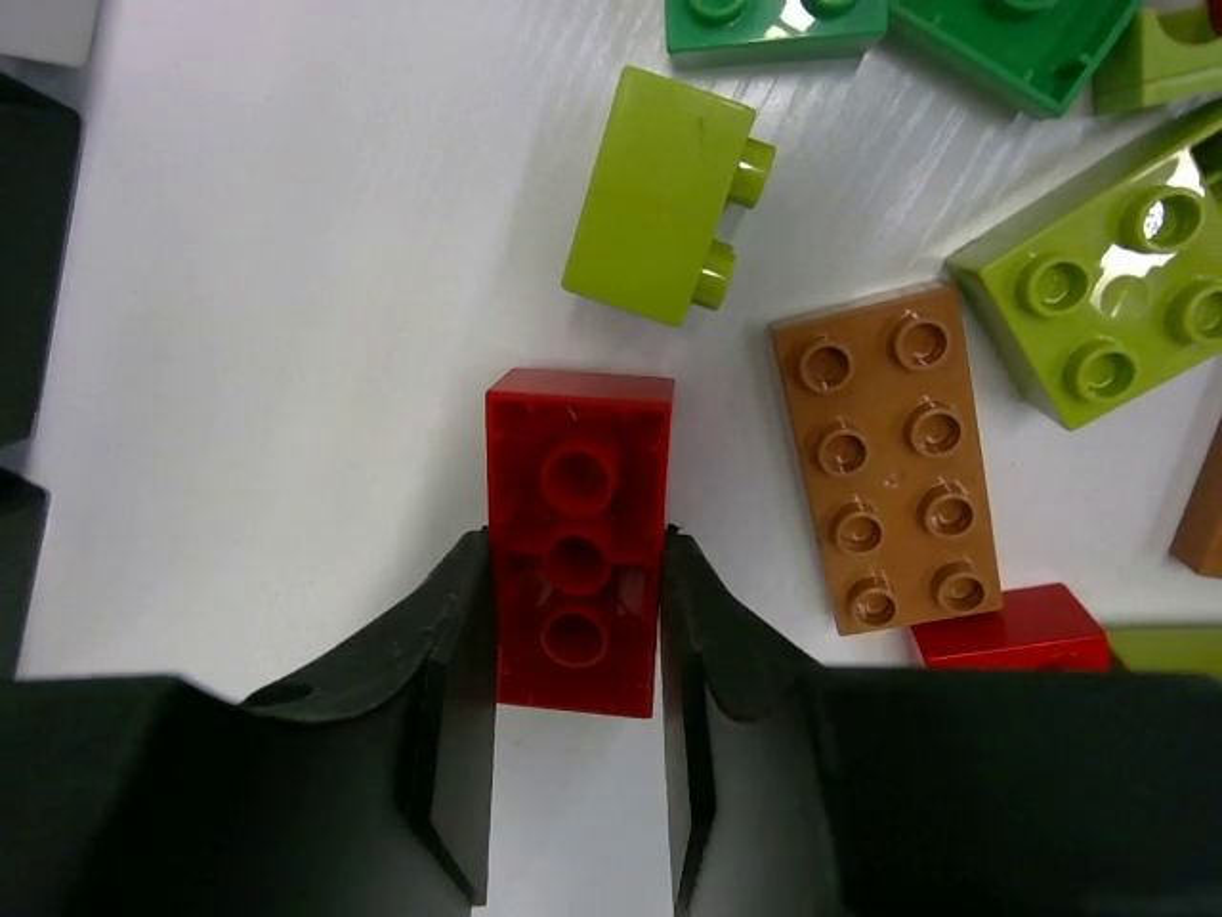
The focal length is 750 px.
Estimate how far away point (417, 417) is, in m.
0.155
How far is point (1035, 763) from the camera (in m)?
0.031
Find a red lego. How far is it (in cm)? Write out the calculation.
Position in the image: (579, 440)
Edge pixels: (492, 537), (662, 547)
Apparent size = sqrt((662 - 492)^2 + (547 - 537)^2) = 170 px
True size ≈ 3.1 cm
Depth = focal length * true size / apparent size = 750 * 3.1 / 170 = 13.7 cm
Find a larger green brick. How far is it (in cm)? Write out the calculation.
Position in the image: (760, 29)
Edge pixels: (667, 29), (884, 29)
Apparent size = 884 - 667 = 217 px
True size ≈ 3.1 cm
Depth = focal length * true size / apparent size = 750 * 3.1 / 217 = 10.7 cm
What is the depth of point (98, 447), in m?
0.168
